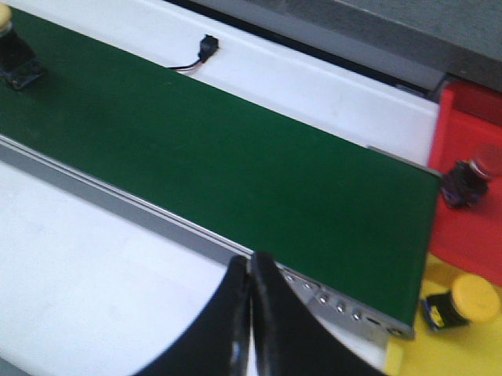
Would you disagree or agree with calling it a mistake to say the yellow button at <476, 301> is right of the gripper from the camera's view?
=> Disagree
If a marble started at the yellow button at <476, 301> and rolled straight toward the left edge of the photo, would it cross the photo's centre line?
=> Yes
